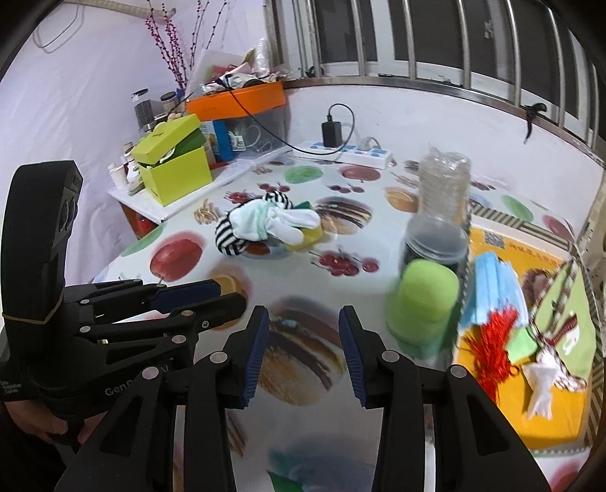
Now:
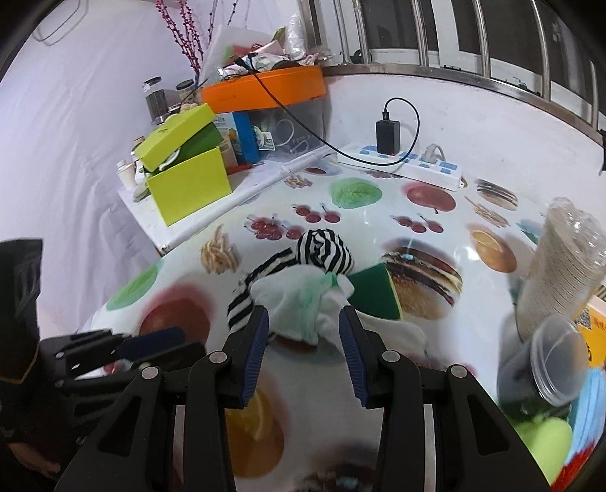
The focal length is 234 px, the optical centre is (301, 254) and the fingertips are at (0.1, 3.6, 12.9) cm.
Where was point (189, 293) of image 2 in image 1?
[187, 236]
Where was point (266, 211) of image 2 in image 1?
[239, 188]
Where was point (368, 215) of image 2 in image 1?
[310, 186]
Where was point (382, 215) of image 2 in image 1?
[320, 186]
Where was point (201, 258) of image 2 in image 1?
[194, 217]
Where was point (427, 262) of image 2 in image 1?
[347, 208]
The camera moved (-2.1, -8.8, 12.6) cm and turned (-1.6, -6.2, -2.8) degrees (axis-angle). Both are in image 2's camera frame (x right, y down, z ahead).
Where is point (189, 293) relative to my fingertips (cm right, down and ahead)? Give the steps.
Match in image 1: (187, 236)
Lens distortion: too large to triangulate
Estimated depth ≈ 23.0 cm
Right of the camera ≈ -12.1 cm
Down from the camera ≈ 4.2 cm
Offset = (right, down, depth) - fingertips = (-12.1, 4.2, 23.0) - (0.1, 3.6, 12.9) = (-12.2, 0.6, 10.1) cm
If I closed now, would that point be between the fingertips? no
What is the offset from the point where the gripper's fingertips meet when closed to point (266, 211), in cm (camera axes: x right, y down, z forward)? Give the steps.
Match in image 1: (239, 188)
Lens distortion: too large to triangulate
Estimated depth ≈ 32.7 cm
Right of the camera = (x - centre x) × depth / focal length = (266 - 301) × 32.7 / 234 = -4.9 cm
Down from the camera = (y - centre y) × depth / focal length = (211 - 254) × 32.7 / 234 = -6.0 cm
Offset = (right, down, depth) - fingertips = (-4.9, -6.0, 32.7) - (0.1, 3.6, 12.9) = (-5.0, -9.6, 19.8) cm
If I closed now, would that point be between the fingertips? no
